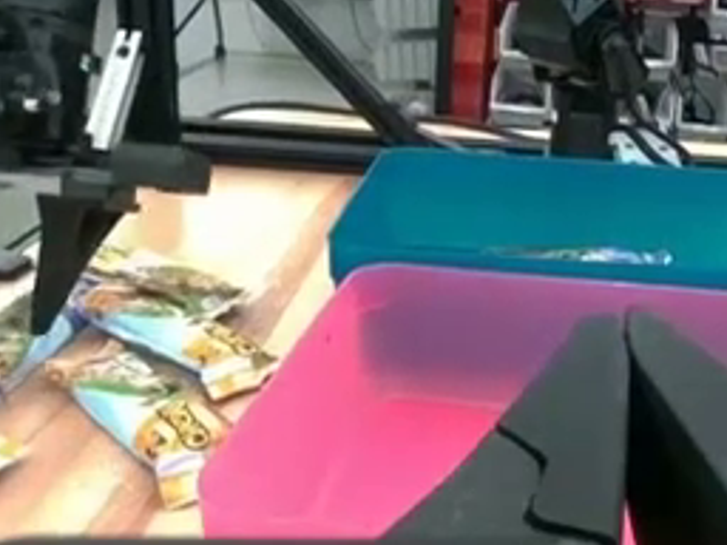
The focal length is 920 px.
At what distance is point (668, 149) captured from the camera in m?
0.75

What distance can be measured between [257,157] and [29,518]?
459mm

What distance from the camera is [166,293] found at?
21.75 inches

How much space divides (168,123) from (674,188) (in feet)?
1.40

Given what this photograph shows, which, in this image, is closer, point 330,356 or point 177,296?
point 330,356

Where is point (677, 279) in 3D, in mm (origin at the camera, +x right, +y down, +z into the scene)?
(158, 4, 448)

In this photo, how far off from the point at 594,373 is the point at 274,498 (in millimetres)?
274

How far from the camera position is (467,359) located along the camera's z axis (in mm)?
460

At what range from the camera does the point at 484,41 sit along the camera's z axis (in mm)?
2777

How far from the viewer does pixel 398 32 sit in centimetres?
298.5

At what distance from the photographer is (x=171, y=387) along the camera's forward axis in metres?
0.46

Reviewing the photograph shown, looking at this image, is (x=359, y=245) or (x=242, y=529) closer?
(x=242, y=529)

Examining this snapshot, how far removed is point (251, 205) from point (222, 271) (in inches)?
4.87

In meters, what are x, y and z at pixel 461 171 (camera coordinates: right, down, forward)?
(0.067, -0.068, 0.620)

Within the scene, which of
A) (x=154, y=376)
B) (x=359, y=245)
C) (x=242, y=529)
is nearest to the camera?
(x=242, y=529)

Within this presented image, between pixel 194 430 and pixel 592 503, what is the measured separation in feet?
1.24

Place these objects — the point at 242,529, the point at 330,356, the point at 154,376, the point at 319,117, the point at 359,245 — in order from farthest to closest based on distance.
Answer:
1. the point at 319,117
2. the point at 359,245
3. the point at 154,376
4. the point at 330,356
5. the point at 242,529

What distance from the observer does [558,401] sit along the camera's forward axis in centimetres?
8.0

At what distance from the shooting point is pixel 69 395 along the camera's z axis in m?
0.47

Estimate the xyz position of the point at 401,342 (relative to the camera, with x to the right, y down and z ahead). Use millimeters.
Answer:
(20, 34, 461)

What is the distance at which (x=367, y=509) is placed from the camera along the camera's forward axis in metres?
0.38
